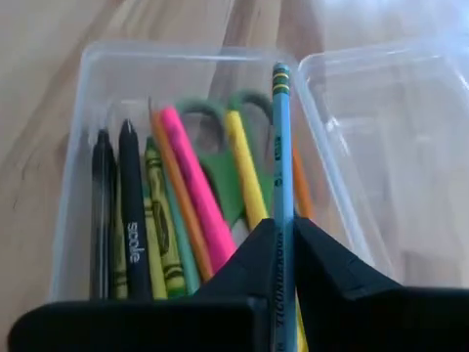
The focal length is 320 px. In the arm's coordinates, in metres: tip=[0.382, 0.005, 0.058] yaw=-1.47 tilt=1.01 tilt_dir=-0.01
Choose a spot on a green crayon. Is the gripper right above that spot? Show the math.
Green crayon: at (164, 228)
Going straight down, the gripper lands at: (282, 233)
Gap right in the picture ≈ -0.046 m
Gap up in the picture ≈ 0.026 m
Picture right, in the arm's axes = (cos(yaw), sin(yaw)) = (cos(-1.47), sin(-1.47)) = (0.101, -0.995)
Picture up, in the arm's axes = (-sin(yaw), cos(yaw)) = (0.995, 0.101)
Move = gap right × picture right + gap up × picture up = -0.046 × (0.101, -0.995) + 0.026 × (0.995, 0.101) = (0.021, 0.048) m
Target = tip + move = (0.382, 0.005) + (0.021, 0.048) = (0.403, 0.053) m
Distance to move = √(0.021² + 0.048²) = 0.052 m
Lined up (within 0.02 m)? 0.052 ≥ 0.02, so no
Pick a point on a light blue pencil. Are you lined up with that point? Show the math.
Light blue pencil: at (283, 190)
Going straight down, the gripper lands at: (282, 233)
Gap right in the picture ≈ -0.002 m
Gap up in the picture ≈ 0.009 m
Picture right, in the arm's axes = (cos(yaw), sin(yaw)) = (cos(-1.47), sin(-1.47)) = (0.101, -0.995)
Picture up, in the arm's axes = (-sin(yaw), cos(yaw)) = (0.995, 0.101)
Move = gap right × picture right + gap up × picture up = -0.002 × (0.101, -0.995) + 0.009 × (0.995, 0.101) = (0.009, 0.003) m
Target = tip + move = (0.382, 0.005) + (0.009, 0.003) = (0.391, 0.008) m
Distance to move = √(0.009² + 0.003²) = 0.009 m
Lined up (within 0.02 m)? 0.009 < 0.02, so yes
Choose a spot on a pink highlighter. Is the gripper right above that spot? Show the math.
Pink highlighter: at (217, 233)
Going straight down, the gripper lands at: (282, 233)
Gap right in the picture ≈ -0.019 m
Gap up in the picture ≈ 0.024 m
Picture right, in the arm's axes = (cos(yaw), sin(yaw)) = (cos(-1.47), sin(-1.47)) = (0.101, -0.995)
Picture up, in the arm's axes = (-sin(yaw), cos(yaw)) = (0.995, 0.101)
Move = gap right × picture right + gap up × picture up = -0.019 × (0.101, -0.995) + 0.024 × (0.995, 0.101) = (0.022, 0.021) m
Target = tip + move = (0.382, 0.005) + (0.022, 0.021) = (0.404, 0.026) m
Distance to move = √(0.022² + 0.021²) = 0.030 m
Lined up (within 0.02 m)? 0.030 ≥ 0.02, so no
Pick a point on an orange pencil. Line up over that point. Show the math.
Orange pencil: at (194, 234)
Going straight down, the gripper lands at: (282, 233)
Gap right in the picture ≈ -0.030 m
Gap up in the picture ≈ 0.023 m
Picture right, in the arm's axes = (cos(yaw), sin(yaw)) = (cos(-1.47), sin(-1.47)) = (0.101, -0.995)
Picture up, in the arm's axes = (-sin(yaw), cos(yaw)) = (0.995, 0.101)
Move = gap right × picture right + gap up × picture up = -0.030 × (0.101, -0.995) + 0.023 × (0.995, 0.101) = (0.020, 0.032) m
Target = tip + move = (0.382, 0.005) + (0.020, 0.032) = (0.402, 0.037) m
Distance to move = √(0.020² + 0.032²) = 0.038 m
Lined up before moving (within 0.02 m)? 0.038 ≥ 0.02, so no
